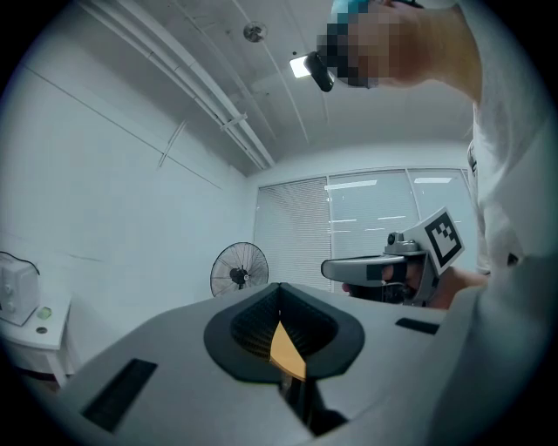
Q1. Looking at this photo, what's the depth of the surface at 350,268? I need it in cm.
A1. Estimated at 15.2 centimetres.

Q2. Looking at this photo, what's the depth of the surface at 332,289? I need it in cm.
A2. Estimated at 142.5 centimetres.

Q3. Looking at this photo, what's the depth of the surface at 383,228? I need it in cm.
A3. Estimated at 137.7 centimetres.

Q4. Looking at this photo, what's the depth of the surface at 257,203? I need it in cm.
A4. Estimated at 216.7 centimetres.

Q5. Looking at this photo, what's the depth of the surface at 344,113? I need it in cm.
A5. Estimated at 188.5 centimetres.

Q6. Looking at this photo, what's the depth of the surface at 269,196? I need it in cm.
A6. Estimated at 211.0 centimetres.

